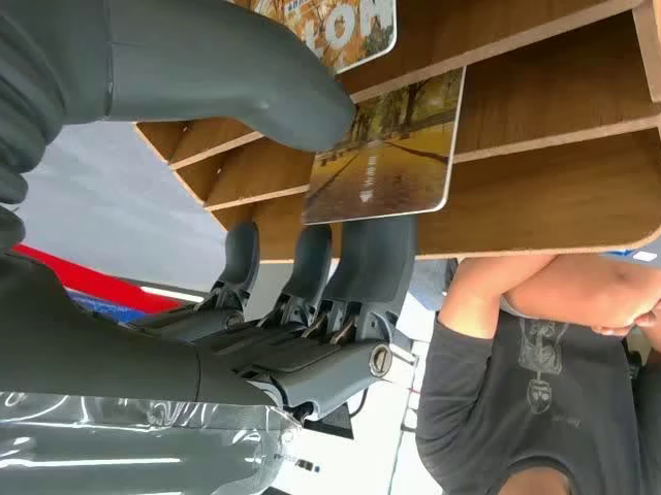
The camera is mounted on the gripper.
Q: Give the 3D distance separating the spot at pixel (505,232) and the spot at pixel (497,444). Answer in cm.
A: 65.0 cm
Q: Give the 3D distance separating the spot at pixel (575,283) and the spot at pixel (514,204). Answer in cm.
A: 46.9 cm
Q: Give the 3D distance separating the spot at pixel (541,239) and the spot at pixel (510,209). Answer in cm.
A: 1.8 cm
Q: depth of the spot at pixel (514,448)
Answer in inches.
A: 26.7 in
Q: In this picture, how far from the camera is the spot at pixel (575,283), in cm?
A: 55.5 cm
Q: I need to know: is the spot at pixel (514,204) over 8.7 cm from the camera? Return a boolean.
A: true
